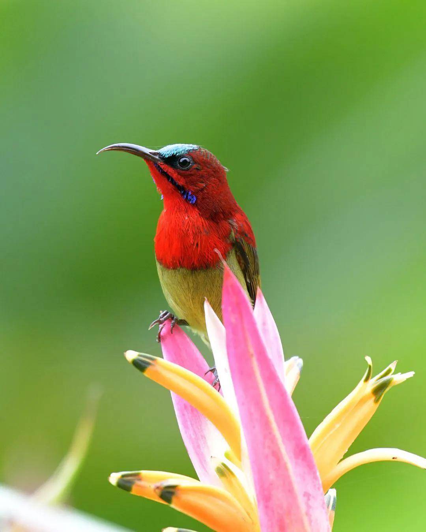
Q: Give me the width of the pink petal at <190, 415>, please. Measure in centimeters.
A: 1.2 cm
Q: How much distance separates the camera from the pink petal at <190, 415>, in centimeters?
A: 25.6 cm
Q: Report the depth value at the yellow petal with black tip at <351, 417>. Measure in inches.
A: 9.6 in
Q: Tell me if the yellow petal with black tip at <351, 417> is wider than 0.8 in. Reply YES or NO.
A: NO
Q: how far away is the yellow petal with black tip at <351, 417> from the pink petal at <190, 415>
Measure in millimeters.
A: 43 mm
